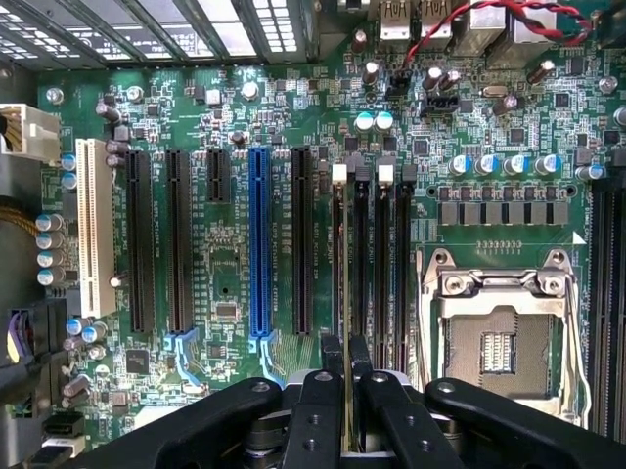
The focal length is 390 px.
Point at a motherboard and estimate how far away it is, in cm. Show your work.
Location: (255, 212)
Endpoints: (41, 244), (590, 219)
Span in pixels = sqrt((590 - 41)**2 + (244 - 219)**2) = 550 px
Real span ~ 27.0 cm
Distance from the camera = focal length * real span / span in pixels = 390 * 27.0 / 550 = 19.1 cm
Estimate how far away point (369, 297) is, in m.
0.190
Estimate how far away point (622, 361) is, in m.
0.184
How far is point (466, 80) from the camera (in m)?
0.185
